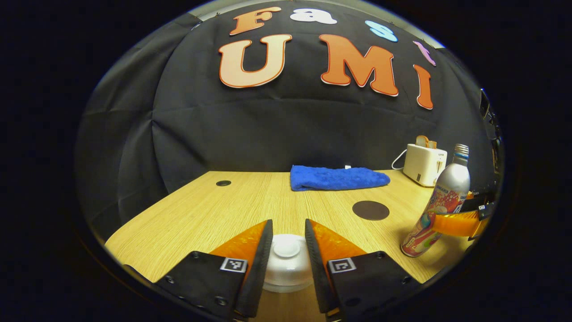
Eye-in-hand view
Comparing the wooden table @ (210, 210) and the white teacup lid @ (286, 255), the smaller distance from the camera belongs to the white teacup lid.
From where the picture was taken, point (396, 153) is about 52.0 cm away.
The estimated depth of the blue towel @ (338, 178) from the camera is 43.2 cm.
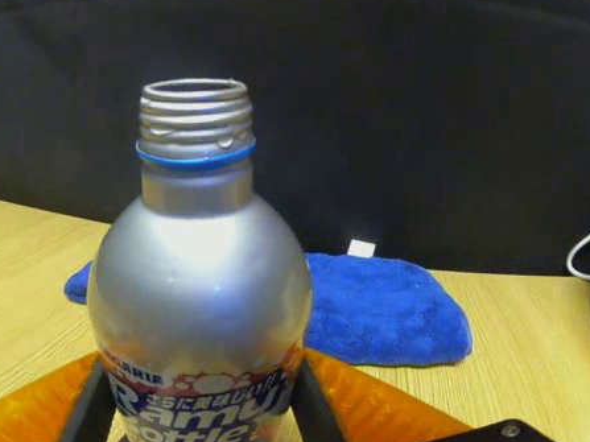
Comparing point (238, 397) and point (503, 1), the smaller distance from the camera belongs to point (238, 397).
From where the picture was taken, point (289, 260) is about 10.5 cm away.
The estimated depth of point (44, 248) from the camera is 40.6 cm.
